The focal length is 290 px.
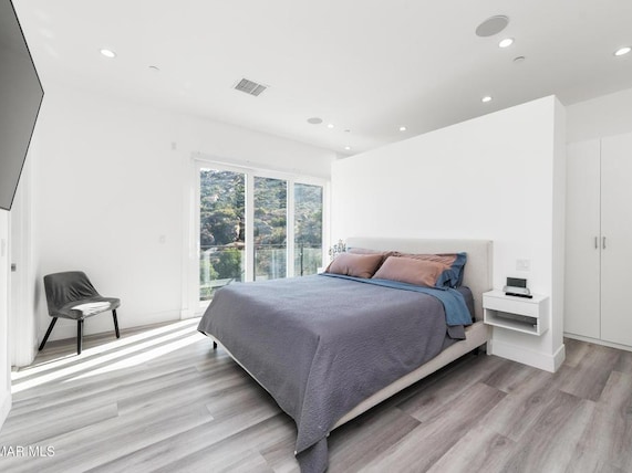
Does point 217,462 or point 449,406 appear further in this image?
point 449,406

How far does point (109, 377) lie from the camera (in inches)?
97.8

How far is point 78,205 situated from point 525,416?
182 inches

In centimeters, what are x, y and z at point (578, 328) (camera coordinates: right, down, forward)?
(287, 101, 308)

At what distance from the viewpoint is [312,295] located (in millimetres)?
2498

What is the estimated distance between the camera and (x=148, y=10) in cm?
217

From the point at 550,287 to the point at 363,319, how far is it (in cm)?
191

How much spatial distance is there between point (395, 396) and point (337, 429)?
55 centimetres

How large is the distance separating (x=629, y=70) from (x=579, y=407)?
10.4ft

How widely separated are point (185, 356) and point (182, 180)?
2312 millimetres

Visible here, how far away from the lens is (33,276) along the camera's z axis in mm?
2921

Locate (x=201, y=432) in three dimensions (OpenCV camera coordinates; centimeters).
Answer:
(-67, 117, 179)

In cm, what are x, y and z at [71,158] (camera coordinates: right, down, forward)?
(-272, -87, 343)

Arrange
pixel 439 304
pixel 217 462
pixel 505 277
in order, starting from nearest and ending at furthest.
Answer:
pixel 217 462 < pixel 439 304 < pixel 505 277

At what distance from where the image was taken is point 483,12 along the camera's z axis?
6.81 ft

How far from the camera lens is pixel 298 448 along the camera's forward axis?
1442 mm

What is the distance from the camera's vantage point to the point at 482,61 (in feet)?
8.74

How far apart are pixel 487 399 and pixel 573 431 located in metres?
0.48

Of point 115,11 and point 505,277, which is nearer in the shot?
point 115,11

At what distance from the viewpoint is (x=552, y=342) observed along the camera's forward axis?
97.1 inches

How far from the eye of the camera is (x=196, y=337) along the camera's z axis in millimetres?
3399

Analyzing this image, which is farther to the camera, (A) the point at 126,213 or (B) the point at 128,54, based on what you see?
(A) the point at 126,213

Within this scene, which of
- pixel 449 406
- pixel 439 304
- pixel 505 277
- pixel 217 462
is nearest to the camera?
pixel 217 462
